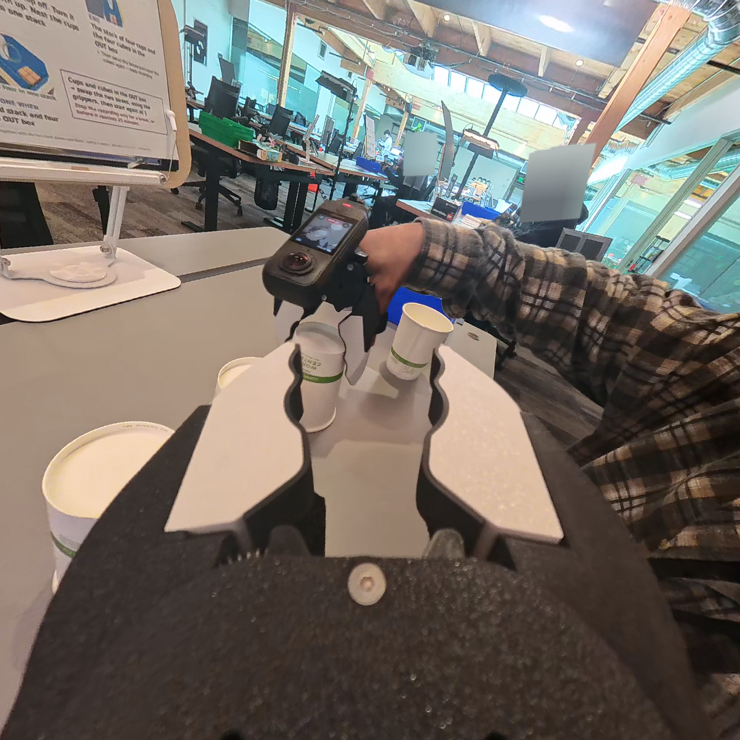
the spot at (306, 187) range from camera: 3.348 m.
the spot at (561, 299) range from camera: 0.358 m.
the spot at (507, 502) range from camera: 0.066 m.
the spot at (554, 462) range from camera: 0.075 m.
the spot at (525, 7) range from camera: 3.061 m.
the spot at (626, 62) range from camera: 4.070 m.
